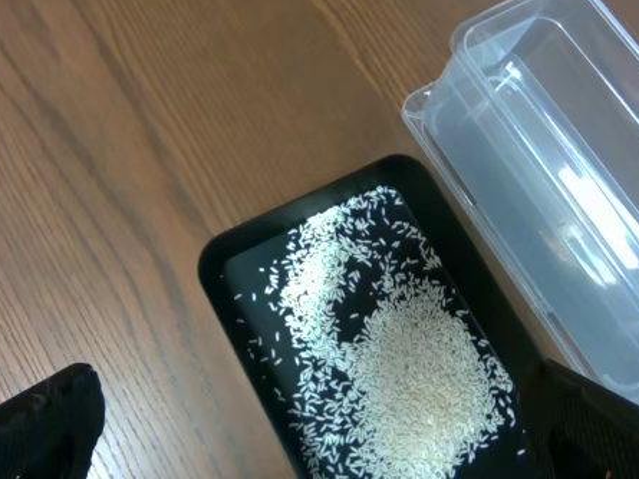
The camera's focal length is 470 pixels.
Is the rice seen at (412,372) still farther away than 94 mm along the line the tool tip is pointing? Yes.
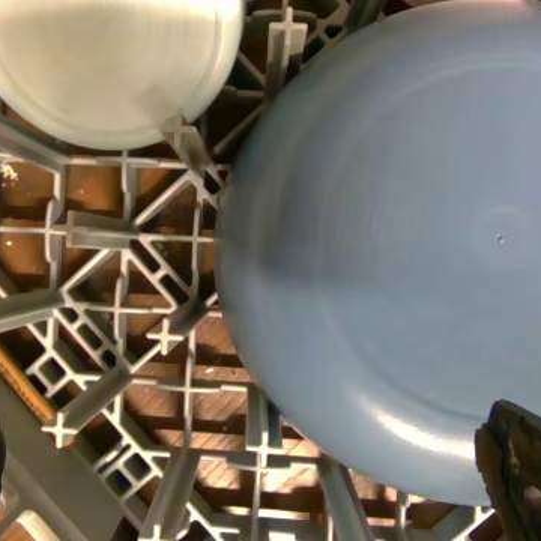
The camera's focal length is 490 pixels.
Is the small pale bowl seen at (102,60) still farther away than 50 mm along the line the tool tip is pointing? Yes.
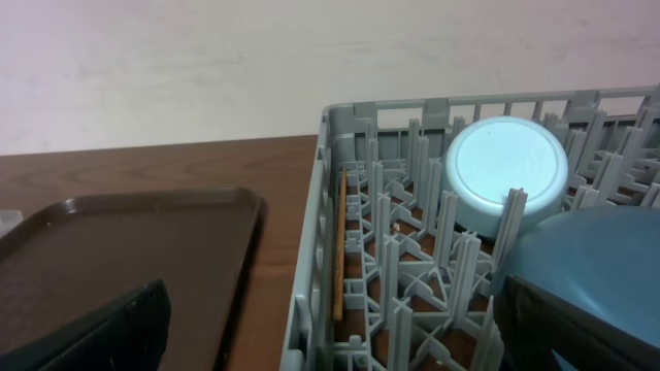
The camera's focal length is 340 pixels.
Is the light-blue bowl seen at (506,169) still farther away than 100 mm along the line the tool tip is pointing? Yes.
